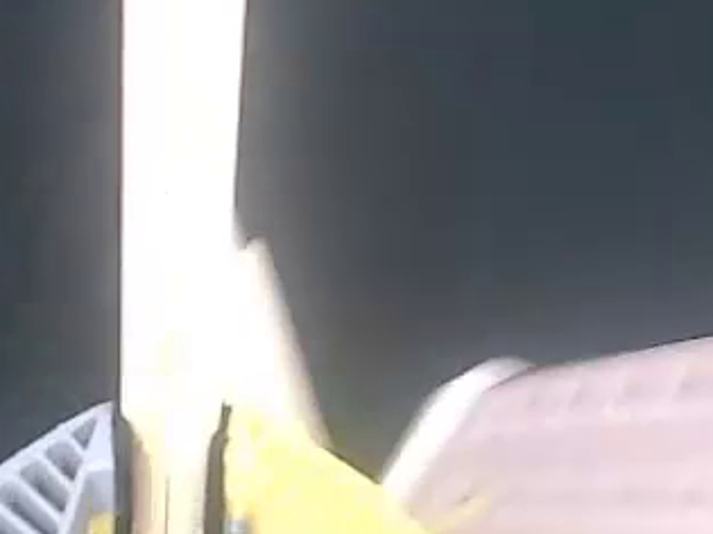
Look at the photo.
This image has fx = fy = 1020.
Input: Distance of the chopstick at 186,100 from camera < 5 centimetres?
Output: No.
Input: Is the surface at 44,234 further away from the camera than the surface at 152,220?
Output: Yes.
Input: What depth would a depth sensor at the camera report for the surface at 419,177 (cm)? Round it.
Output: 28 centimetres.
